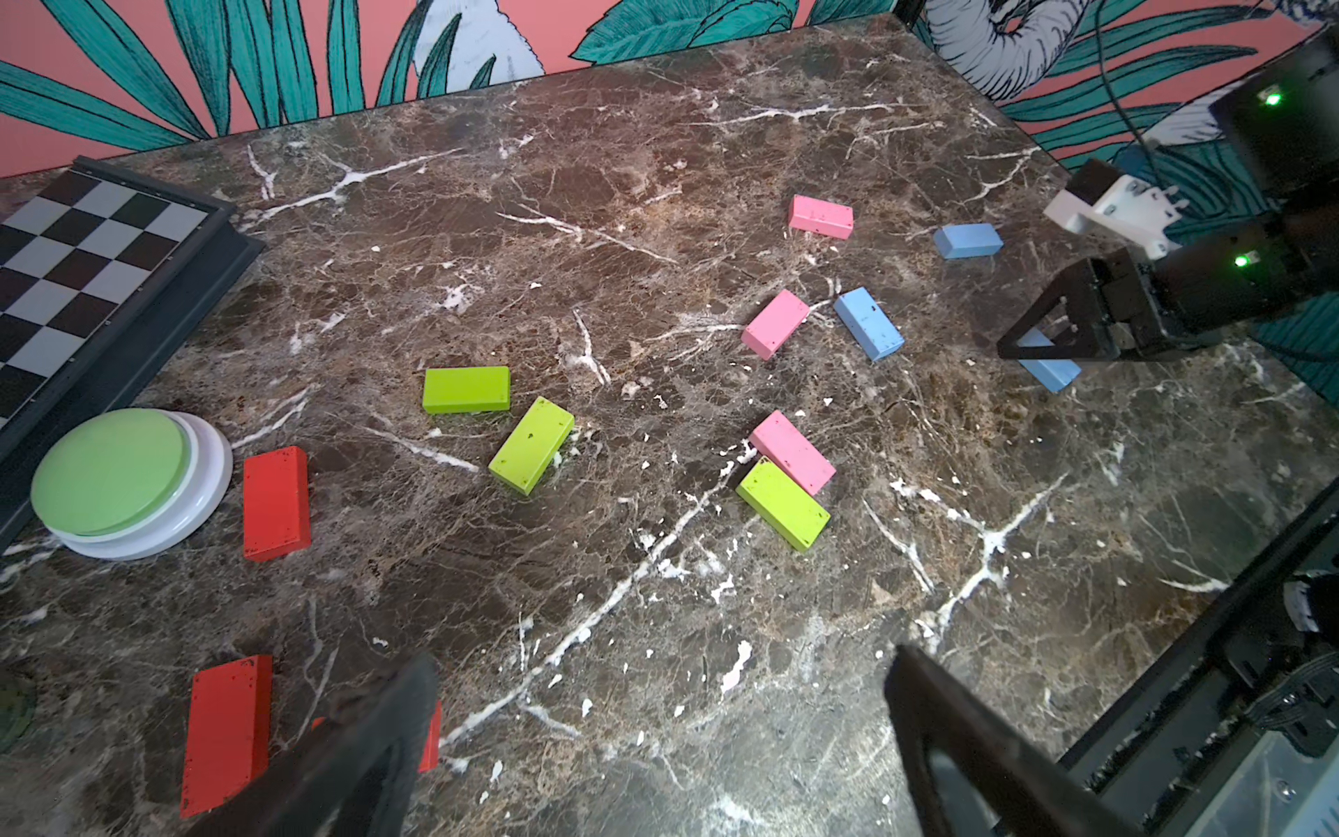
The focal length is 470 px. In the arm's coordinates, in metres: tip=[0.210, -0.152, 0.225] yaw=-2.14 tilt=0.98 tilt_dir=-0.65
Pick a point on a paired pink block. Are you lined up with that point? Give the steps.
Paired pink block: pixel (778, 440)
Where the gripper would land, going straight down: (612, 679)
Gap right in the picture ~ 0.115 m
Gap up in the picture ~ 0.146 m
Picture right, in the arm's axes = (cos(yaw), sin(yaw)) = (cos(-2.14), sin(-2.14)) = (-0.539, -0.842)
Picture up, in the arm's axes = (-sin(yaw), cos(yaw)) = (0.842, -0.539)
Move = gap right * picture right + gap up * picture up = 0.115 * (-0.539, -0.842) + 0.146 * (0.842, -0.539) = (0.061, -0.176) m
Goal = tip + move = (0.210, -0.152) + (0.061, -0.176) = (0.271, -0.328) m
Distance to move = sqrt(0.061**2 + (-0.176)**2) = 0.186 m
Lined up (within 0.02 m)? 0.186 >= 0.02, so no
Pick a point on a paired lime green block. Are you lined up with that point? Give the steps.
Paired lime green block: pixel (769, 489)
Where the gripper would land, going straight down: (612, 679)
Gap right in the picture ~ 0.104 m
Gap up in the picture ~ 0.110 m
Picture right, in the arm's axes = (cos(yaw), sin(yaw)) = (cos(-2.14), sin(-2.14)) = (-0.539, -0.842)
Picture up, in the arm's axes = (-sin(yaw), cos(yaw)) = (0.842, -0.539)
Move = gap right * picture right + gap up * picture up = 0.104 * (-0.539, -0.842) + 0.110 * (0.842, -0.539) = (0.037, -0.147) m
Goal = tip + move = (0.210, -0.152) + (0.037, -0.147) = (0.247, -0.299) m
Distance to move = sqrt(0.037**2 + (-0.147)**2) = 0.152 m
Lined up (within 0.02 m)? 0.152 >= 0.02, so no
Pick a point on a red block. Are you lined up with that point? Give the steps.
Red block: pixel (230, 692)
Where the gripper would land, going straight down: (612, 679)
Gap right in the picture ~ -0.200 m
Gap up in the picture ~ -0.007 m
Picture right, in the arm's axes = (cos(yaw), sin(yaw)) = (cos(-2.14), sin(-2.14)) = (-0.539, -0.842)
Picture up, in the arm's axes = (-sin(yaw), cos(yaw)) = (0.842, -0.539)
Move = gap right * picture right + gap up * picture up = -0.200 * (-0.539, -0.842) + (-0.007) * (0.842, -0.539) = (0.102, 0.172) m
Goal = tip + move = (0.210, -0.152) + (0.102, 0.172) = (0.312, 0.020) m
Distance to move = sqrt(0.102**2 + 0.172**2) = 0.200 m
Lined up (within 0.02 m)? 0.200 >= 0.02, so no
